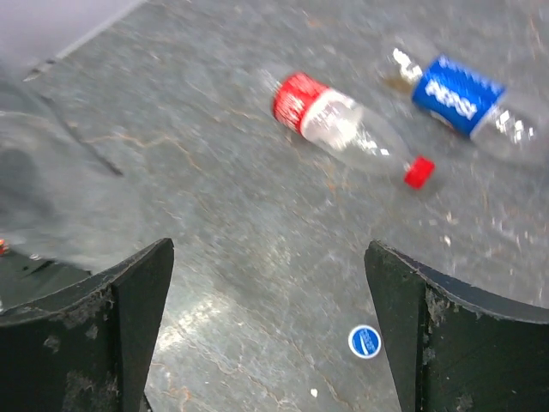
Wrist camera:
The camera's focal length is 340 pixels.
Q1. which is closer to the gripper fingertips, the blue logo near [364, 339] or the red label?
A1. the blue logo

Q2. Taking the red cap near [422, 167] as reference, does the red label lie to the right or left of it in the picture?
A2. left

Q3. From the red cap near [422, 167], which vertical direction in the image leads to the red label? Say up or down.
A3. up

